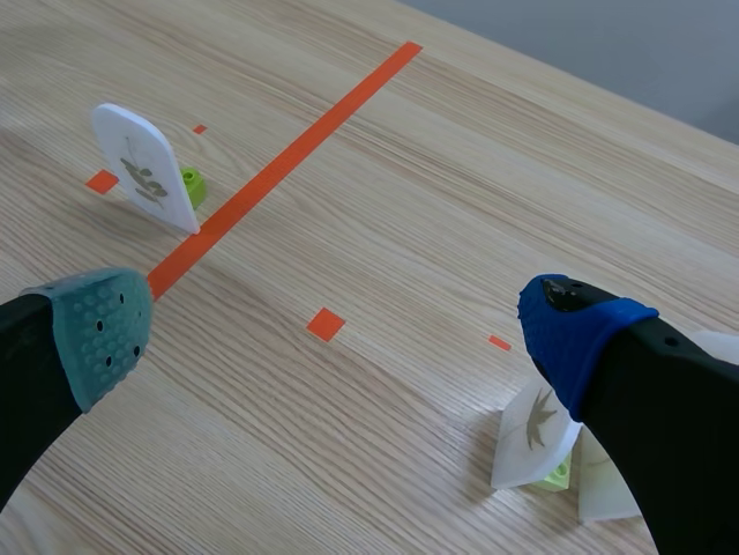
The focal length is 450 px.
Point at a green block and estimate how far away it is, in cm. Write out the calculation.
Pixel: (199, 185)
Endpoints: (190, 168), (201, 202)
Size in the image = sqrt((201 - 190)^2 + (202 - 168)^2) = 36 px
True size ≈ 2.7 cm
Distance from the camera = focal length * true size / size in the image = 450 * 2.7 / 36 = 33.8 cm
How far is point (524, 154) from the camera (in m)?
0.42
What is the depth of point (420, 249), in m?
0.35
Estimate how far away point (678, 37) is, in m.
1.08
